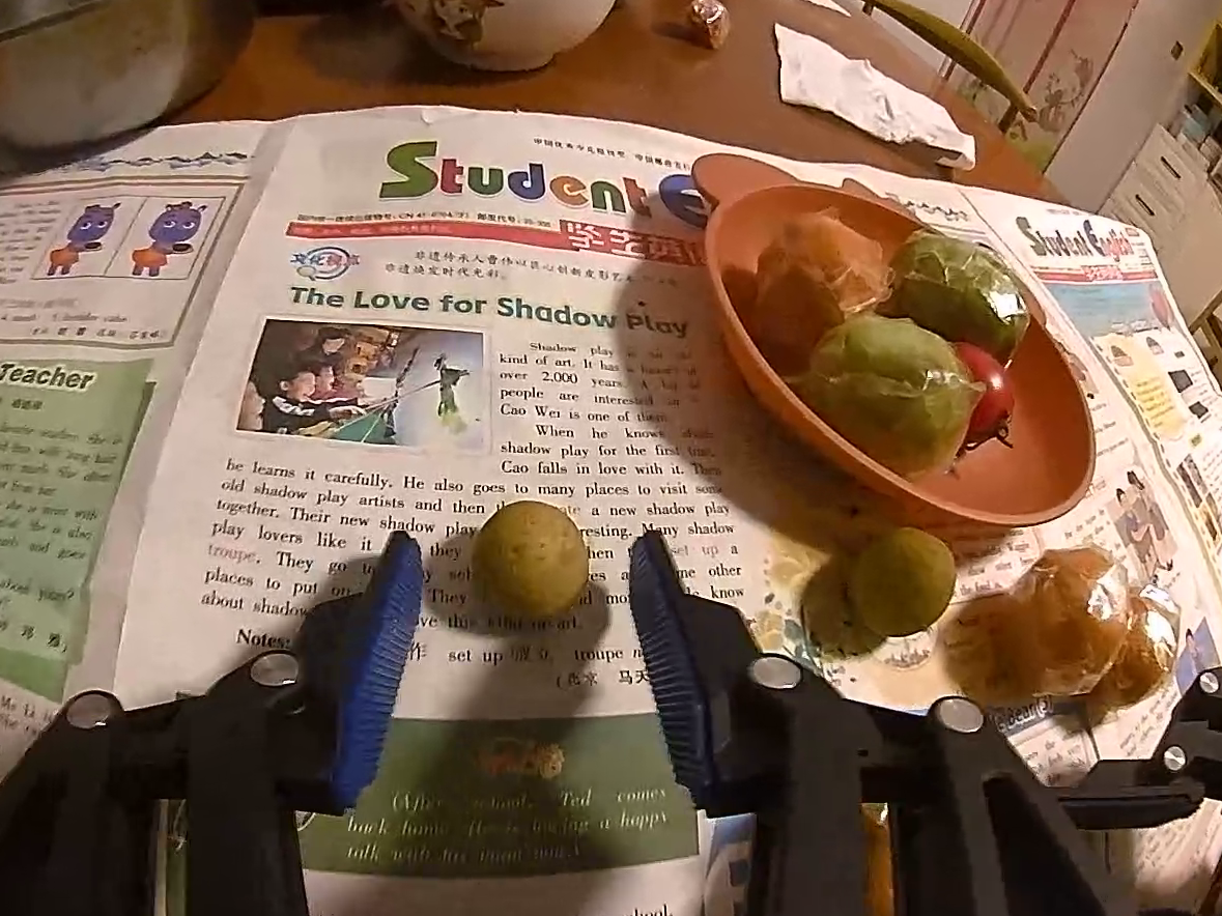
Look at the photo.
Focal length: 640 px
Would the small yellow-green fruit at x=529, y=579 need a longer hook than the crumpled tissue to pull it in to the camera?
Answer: no
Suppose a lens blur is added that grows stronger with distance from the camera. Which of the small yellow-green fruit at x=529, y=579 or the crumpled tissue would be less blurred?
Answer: the small yellow-green fruit
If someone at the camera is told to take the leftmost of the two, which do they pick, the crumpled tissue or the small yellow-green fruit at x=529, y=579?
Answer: the small yellow-green fruit
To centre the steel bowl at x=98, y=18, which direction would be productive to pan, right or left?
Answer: left
